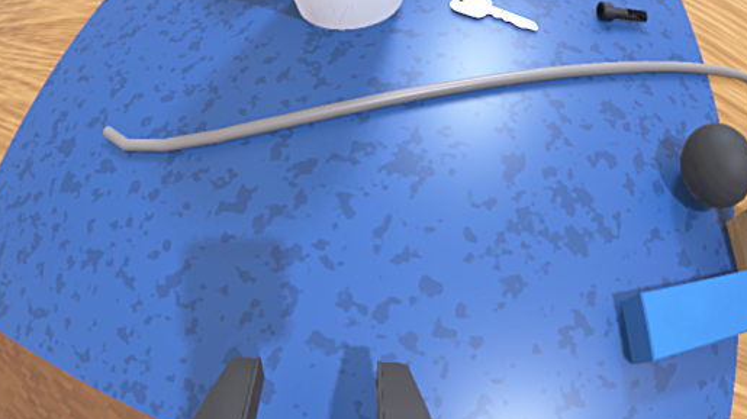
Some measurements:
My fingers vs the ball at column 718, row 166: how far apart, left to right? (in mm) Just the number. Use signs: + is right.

+161

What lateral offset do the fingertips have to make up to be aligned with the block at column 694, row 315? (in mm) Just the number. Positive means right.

+142

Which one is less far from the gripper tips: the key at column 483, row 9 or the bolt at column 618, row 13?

key

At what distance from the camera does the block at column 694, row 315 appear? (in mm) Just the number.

125

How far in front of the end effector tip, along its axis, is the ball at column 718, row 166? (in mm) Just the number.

51

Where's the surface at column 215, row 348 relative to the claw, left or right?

left

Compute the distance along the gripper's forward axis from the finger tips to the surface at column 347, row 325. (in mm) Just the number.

37

